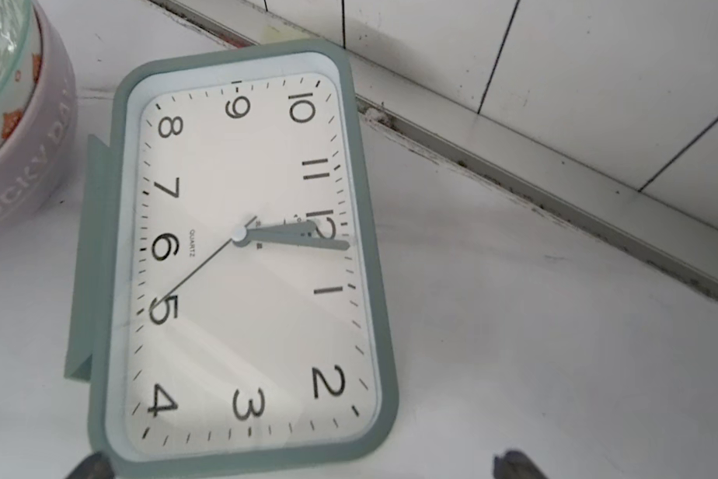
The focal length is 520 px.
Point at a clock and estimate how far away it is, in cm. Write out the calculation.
Location: (228, 307)
Endpoints: (185, 57), (245, 471)
Apparent size = √((245 - 185)² + (471 - 57)²) = 418 px
Actual size ≈ 14.4 cm
Distance = focal length · actual size / apparent size = 520 · 14.4 / 418 = 17.9 cm
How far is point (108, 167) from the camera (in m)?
0.200
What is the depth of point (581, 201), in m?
0.231
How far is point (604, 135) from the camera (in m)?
0.217
